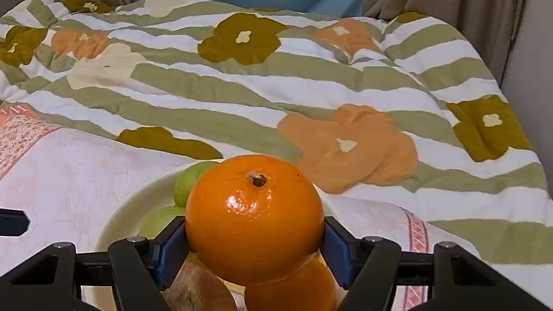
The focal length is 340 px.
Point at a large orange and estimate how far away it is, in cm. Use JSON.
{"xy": [253, 210], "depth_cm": 11.5}
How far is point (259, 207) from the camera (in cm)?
11.5
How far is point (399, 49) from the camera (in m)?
0.939
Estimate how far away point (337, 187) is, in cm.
56.6
